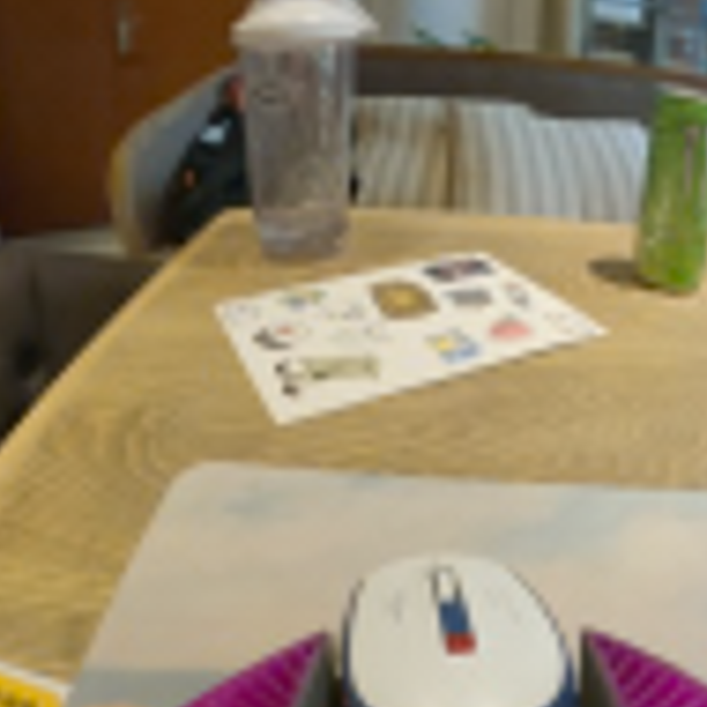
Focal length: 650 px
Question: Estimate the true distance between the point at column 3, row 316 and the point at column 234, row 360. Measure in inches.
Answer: 17.8 inches

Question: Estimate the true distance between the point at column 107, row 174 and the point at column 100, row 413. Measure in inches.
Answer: 120.0 inches

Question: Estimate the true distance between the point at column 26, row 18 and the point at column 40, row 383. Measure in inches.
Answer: 115.0 inches

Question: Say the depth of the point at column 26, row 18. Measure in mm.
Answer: 2648 millimeters

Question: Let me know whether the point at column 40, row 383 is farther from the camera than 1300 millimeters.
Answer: no

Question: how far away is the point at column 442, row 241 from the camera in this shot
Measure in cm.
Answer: 54.2 centimeters

